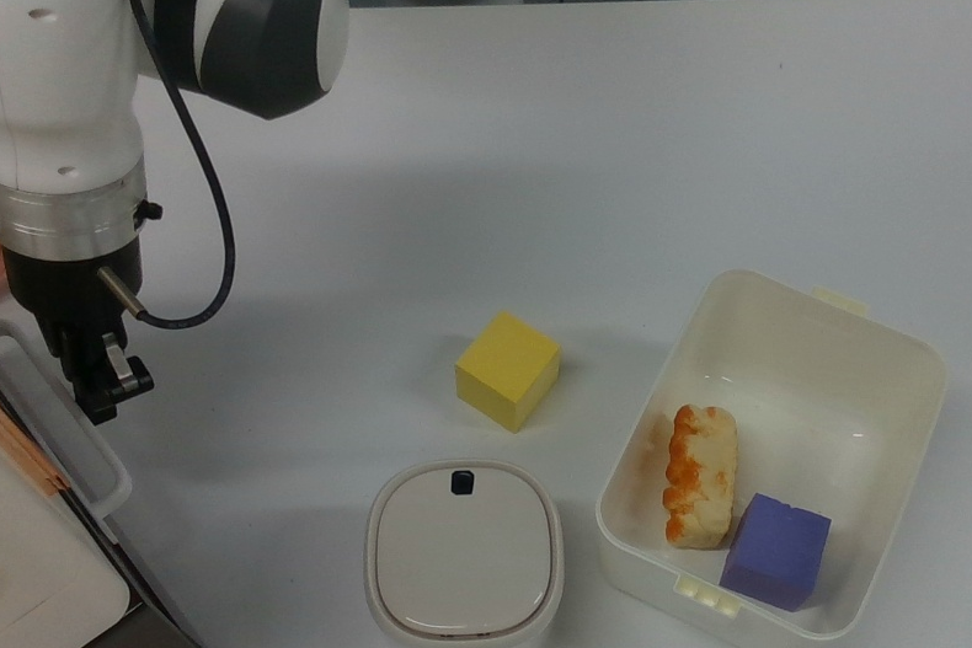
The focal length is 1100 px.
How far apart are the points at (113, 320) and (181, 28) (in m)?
0.179
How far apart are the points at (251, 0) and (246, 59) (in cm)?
3.0
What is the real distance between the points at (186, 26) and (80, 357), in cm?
22.7
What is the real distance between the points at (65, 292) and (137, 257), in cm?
4.8
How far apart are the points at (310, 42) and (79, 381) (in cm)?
28.0
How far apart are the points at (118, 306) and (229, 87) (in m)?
0.150
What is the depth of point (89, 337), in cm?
65.2
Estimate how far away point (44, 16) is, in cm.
48.8
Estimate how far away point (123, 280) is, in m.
0.637
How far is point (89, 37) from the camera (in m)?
0.507
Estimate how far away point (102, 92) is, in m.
0.530
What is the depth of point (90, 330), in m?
0.648
